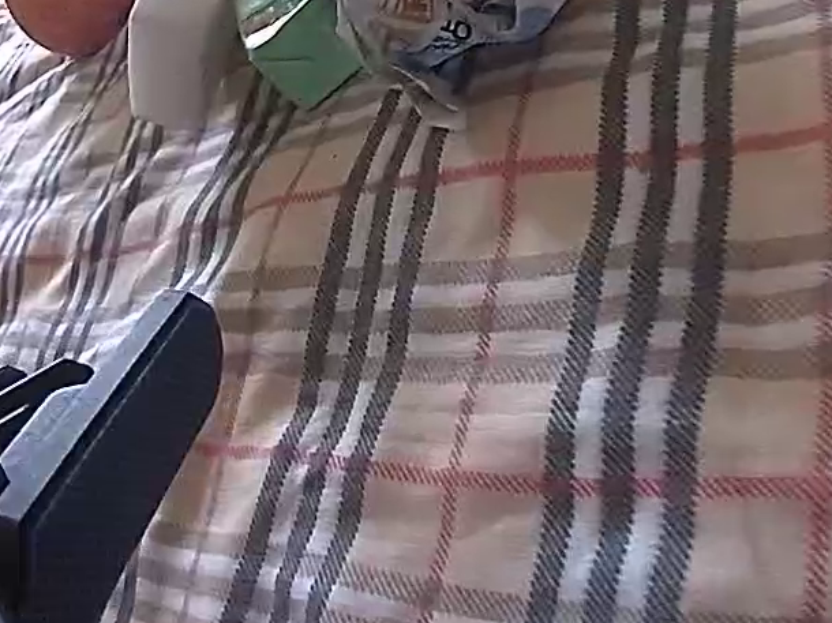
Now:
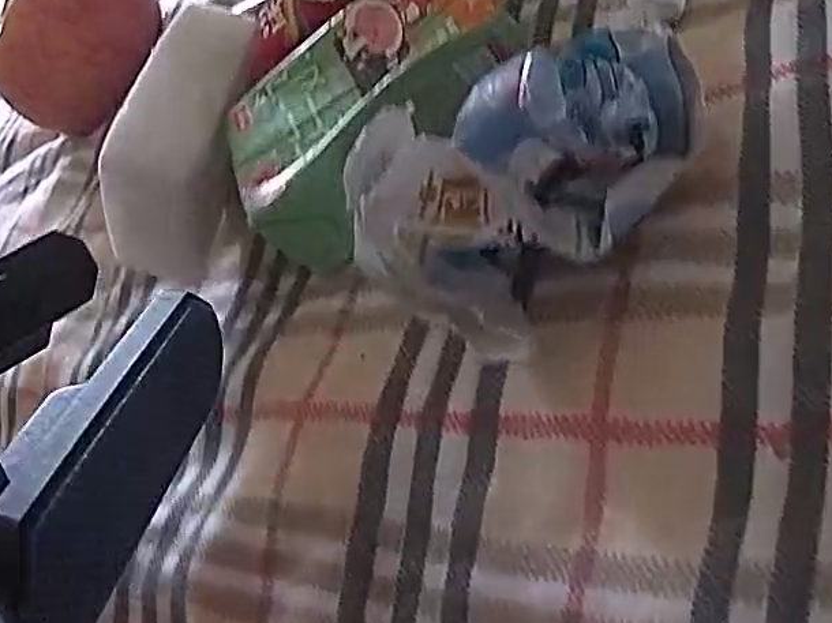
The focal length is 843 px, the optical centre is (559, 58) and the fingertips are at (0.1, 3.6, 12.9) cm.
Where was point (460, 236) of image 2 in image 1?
[414, 32]
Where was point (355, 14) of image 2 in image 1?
out of view
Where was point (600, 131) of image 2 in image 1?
out of view
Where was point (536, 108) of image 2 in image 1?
out of view
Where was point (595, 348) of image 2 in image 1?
[510, 114]
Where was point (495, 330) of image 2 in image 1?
[439, 102]
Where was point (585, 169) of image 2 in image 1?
out of view
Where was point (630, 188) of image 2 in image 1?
out of view
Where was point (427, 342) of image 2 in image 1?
[385, 135]
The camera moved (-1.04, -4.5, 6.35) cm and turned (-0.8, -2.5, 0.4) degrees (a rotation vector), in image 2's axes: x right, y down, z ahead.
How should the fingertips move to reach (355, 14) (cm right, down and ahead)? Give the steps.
Match in image 1: out of view, so can't triangulate
Depth by eye ~ 23.2 cm
Right of the camera = (x - centre x) * depth / focal length = (355 - 559) * 23.2 / 843 = -5.6 cm
Down from the camera = (y - centre y) * depth / focal length = (14 - 58) * 23.2 / 843 = -1.2 cm
Offset = (right, down, depth) - fingertips = (-5.6, -1.2, 23.2) - (0.1, 3.6, 12.9) = (-5.7, -4.8, 10.3) cm
If I closed now, would that point be between the fingertips? no
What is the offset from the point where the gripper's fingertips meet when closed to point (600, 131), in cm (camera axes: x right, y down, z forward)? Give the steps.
Match in image 1: out of view, so can't triangulate
Depth by eye ~ 15.7 cm
Right of the camera = (x - centre x) * depth / focal length = (600 - 559) * 15.7 / 843 = 0.8 cm
Down from the camera = (y - centre y) * depth / focal length = (131 - 58) * 15.7 / 843 = 1.4 cm
Offset = (right, down, depth) - fingertips = (0.8, 1.4, 15.7) - (0.1, 3.6, 12.9) = (0.7, -2.2, 2.8) cm
If I closed now, would that point be between the fingertips? no
